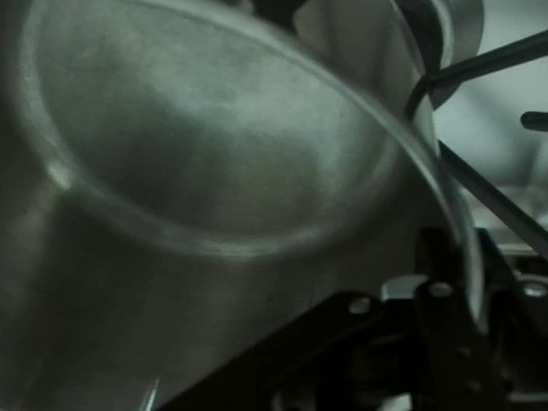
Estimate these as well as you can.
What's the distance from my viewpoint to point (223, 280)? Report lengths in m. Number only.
0.234
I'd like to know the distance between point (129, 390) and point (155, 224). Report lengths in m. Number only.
0.064
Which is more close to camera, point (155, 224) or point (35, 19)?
point (35, 19)
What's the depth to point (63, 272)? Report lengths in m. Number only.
0.222
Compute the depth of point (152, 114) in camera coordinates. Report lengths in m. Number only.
0.216
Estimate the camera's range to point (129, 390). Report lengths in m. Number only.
0.211
